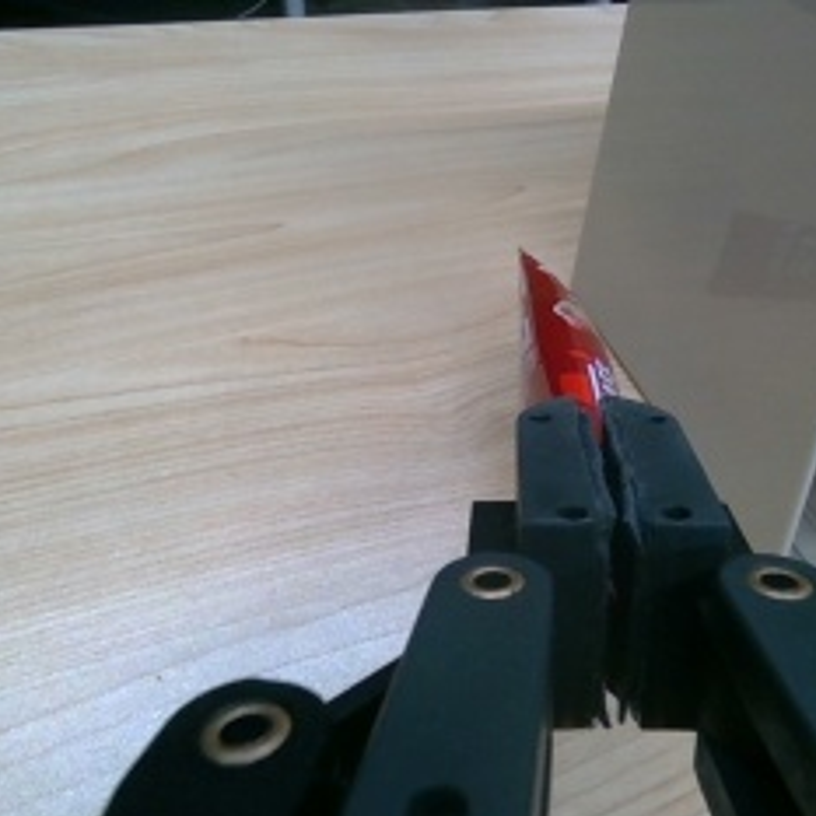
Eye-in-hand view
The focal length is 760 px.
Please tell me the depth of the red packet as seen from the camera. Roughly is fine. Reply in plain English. The estimated depth of the red packet from the camera is 15 cm.
